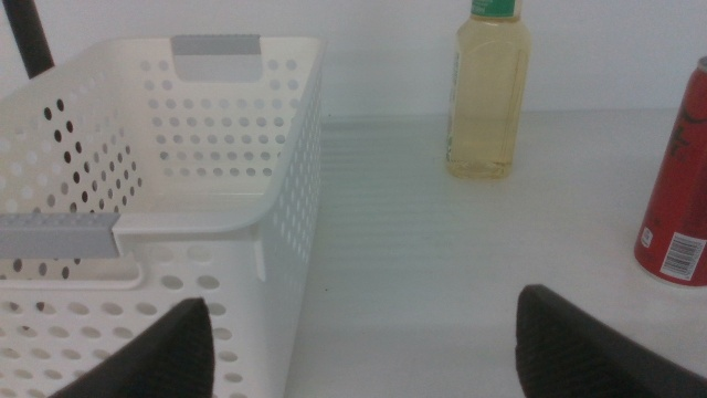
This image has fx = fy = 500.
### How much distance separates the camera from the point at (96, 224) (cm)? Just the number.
18.9

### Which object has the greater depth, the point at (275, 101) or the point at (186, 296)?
point at (275, 101)

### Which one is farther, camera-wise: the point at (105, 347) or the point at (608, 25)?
point at (608, 25)

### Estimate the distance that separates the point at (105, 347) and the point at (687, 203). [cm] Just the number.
34.8

